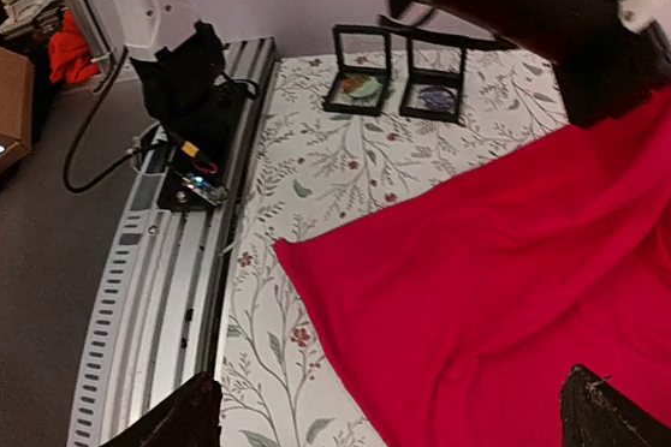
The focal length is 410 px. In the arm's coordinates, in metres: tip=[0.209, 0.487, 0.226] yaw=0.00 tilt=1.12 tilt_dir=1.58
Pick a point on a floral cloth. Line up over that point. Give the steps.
Floral cloth: pixel (327, 170)
Going straight down, the gripper lands at: (400, 442)
Offset right in the image ≈ -0.066 m
Offset up in the image ≈ 0.258 m
Image right, in the arm's axes = (cos(yaw), sin(yaw)) = (cos(0.00), sin(0.00)) = (1.000, 0.000)
Image up, in the arm's axes = (-sin(yaw), cos(yaw)) = (0.000, 1.000)
Move = offset right × image right + offset up × image up = -0.066 × (1.000, 0.000) + 0.258 × (0.000, 1.000) = (-0.066, 0.258) m
Goal = tip + move = (0.209, 0.487) + (-0.066, 0.258) = (0.143, 0.745) m
Distance to move = √((-0.066)² + 0.258²) = 0.266 m
Lined up already (within 0.02 m)? 0.266 ≥ 0.02, so no
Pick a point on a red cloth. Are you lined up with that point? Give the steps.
Red cloth: pixel (603, 248)
Going straight down, the gripper lands at: (400, 442)
Offset right in the image ≈ 0.164 m
Offset up in the image ≈ 0.123 m
Image right, in the arm's axes = (cos(yaw), sin(yaw)) = (cos(0.00), sin(0.00)) = (1.000, 0.000)
Image up, in the arm's axes = (-sin(yaw), cos(yaw)) = (0.000, 1.000)
Move = offset right × image right + offset up × image up = 0.164 × (1.000, 0.000) + 0.123 × (0.000, 1.000) = (0.164, 0.123) m
Goal = tip + move = (0.209, 0.487) + (0.164, 0.123) = (0.373, 0.610) m
Distance to move = √(0.164² + 0.123²) = 0.205 m
Lined up (within 0.02 m)? 0.205 ≥ 0.02, so no
